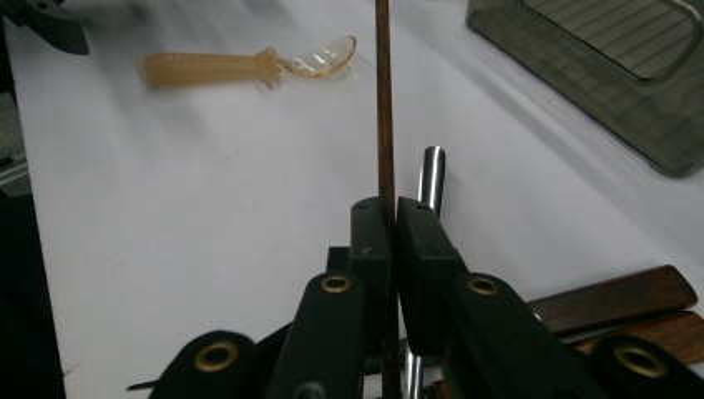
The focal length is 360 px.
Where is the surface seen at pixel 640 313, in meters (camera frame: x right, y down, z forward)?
(0.101, 0.040, 0.126)

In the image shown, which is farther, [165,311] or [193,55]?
[193,55]

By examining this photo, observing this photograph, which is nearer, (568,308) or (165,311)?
(568,308)

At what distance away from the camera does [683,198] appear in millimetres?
158

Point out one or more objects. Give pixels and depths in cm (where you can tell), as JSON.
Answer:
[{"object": "long thin brown chopstick", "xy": [382, 100]}, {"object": "bin", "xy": [613, 67], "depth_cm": 16.1}]

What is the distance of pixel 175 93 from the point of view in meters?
0.218

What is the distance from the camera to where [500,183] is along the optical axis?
0.553 ft

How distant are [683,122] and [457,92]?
98 millimetres

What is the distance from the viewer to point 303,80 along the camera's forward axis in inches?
8.47

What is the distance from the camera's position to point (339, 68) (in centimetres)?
21.6

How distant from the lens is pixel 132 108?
21.4 centimetres

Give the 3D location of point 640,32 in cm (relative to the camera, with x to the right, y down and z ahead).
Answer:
(11.7, -6.8, 14.5)

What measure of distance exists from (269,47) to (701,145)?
0.216 metres

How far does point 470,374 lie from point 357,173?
12.6 centimetres

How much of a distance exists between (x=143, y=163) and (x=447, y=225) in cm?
16.0

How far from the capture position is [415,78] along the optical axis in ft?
0.684

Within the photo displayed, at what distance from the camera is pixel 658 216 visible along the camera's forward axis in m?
0.155

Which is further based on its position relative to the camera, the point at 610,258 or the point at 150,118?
the point at 150,118
